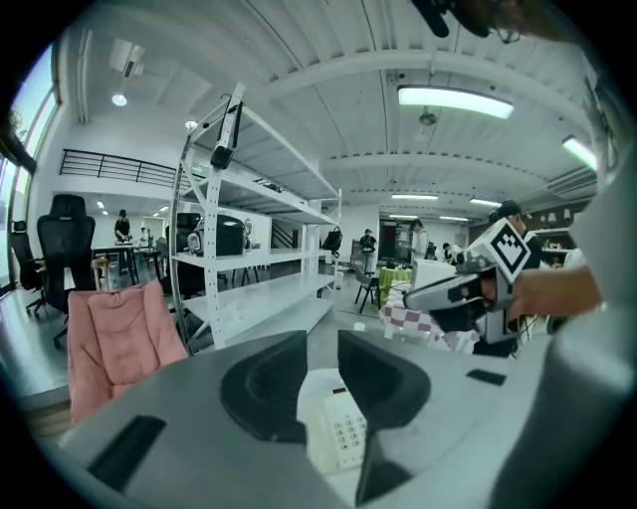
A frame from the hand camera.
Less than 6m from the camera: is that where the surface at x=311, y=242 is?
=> Yes
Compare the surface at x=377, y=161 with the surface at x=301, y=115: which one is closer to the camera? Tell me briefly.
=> Should be the surface at x=301, y=115.
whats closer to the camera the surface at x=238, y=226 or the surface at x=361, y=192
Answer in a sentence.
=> Pretty sure it's the surface at x=238, y=226.
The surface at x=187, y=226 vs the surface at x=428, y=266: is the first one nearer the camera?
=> No
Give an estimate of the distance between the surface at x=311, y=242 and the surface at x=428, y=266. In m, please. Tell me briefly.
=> Around 1.95m, point to point.
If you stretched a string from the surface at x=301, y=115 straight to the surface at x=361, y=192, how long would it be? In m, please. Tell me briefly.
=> Best guess: 3.38m.
